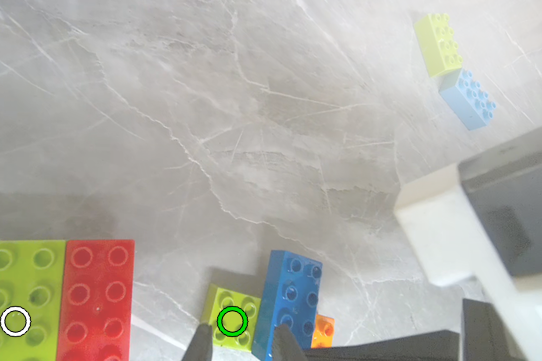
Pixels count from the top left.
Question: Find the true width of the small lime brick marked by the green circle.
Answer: about 36 mm

